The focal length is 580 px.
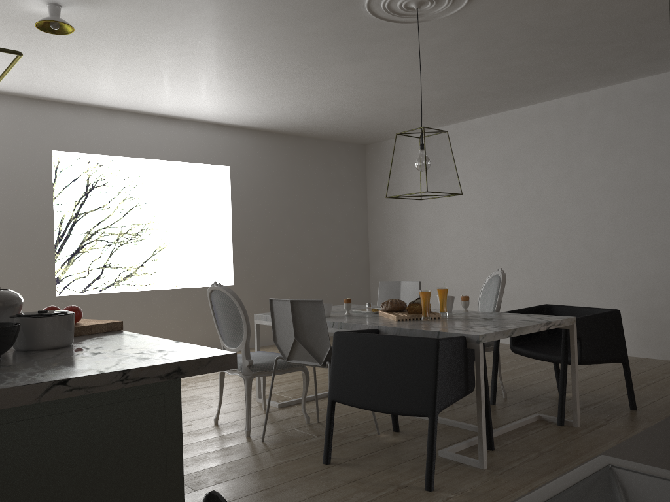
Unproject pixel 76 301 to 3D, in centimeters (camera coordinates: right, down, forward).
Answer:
(-226, 44, 509)

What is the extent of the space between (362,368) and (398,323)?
0.53 m

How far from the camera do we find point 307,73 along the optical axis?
449cm

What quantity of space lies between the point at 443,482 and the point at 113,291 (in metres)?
4.03

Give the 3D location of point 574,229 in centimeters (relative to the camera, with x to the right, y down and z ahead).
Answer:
(222, -20, 539)

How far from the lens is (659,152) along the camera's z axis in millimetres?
4818

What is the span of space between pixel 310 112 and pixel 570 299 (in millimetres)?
3053

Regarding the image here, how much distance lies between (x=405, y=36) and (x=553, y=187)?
2.50 meters

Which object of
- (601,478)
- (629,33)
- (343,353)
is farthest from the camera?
(629,33)

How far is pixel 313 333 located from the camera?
9.36 ft

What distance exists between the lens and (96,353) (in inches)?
55.5

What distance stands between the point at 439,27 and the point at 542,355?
212 cm

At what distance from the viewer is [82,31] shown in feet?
11.6

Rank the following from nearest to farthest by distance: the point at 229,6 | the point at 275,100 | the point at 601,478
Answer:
1. the point at 601,478
2. the point at 229,6
3. the point at 275,100

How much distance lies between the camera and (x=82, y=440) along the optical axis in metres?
1.23

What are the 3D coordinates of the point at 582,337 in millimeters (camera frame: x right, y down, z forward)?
(1354, 474, 3173)

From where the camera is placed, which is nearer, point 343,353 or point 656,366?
point 343,353

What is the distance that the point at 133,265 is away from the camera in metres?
5.85

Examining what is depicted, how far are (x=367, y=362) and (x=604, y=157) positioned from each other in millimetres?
3671

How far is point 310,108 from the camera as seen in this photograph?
18.2 ft

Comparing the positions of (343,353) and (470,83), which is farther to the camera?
(470,83)

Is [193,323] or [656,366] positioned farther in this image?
[193,323]

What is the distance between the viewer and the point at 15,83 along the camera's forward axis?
14.7 feet
